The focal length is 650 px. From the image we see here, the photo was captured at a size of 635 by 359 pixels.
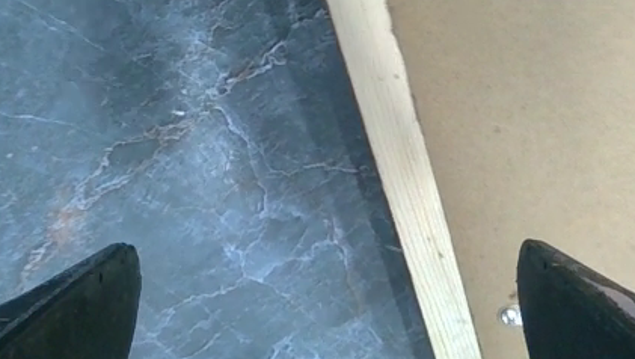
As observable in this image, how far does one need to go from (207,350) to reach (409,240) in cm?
8.6

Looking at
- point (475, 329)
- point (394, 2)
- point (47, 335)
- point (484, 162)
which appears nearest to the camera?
point (47, 335)

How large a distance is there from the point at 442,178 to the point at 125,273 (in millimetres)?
102

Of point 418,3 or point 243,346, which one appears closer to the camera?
point 418,3

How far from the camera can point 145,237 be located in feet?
0.69

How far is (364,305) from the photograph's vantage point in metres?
0.23

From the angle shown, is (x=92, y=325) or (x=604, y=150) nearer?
(x=92, y=325)

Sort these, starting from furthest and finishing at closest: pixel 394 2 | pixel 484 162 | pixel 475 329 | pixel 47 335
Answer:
pixel 475 329 > pixel 484 162 > pixel 394 2 > pixel 47 335

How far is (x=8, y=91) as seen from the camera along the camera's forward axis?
18.6 cm

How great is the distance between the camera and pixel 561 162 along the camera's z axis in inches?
7.98

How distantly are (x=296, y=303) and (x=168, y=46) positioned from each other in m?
0.10

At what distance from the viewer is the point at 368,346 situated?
235 mm

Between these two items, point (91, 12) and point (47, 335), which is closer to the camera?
point (47, 335)

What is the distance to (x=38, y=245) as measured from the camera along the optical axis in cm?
20.7

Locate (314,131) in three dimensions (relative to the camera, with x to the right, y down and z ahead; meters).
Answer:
(-0.001, -0.014, 0.199)

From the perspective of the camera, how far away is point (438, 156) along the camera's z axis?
0.20 metres

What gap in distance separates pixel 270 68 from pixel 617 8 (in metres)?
0.10

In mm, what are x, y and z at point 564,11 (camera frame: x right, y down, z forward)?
(71, -48, 184)

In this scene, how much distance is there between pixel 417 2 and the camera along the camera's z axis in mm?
178

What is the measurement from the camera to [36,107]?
189mm

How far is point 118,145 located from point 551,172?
0.438ft

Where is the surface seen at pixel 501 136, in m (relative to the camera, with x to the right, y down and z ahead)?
(0.056, -0.013, 0.198)

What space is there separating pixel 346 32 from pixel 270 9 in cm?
2.6
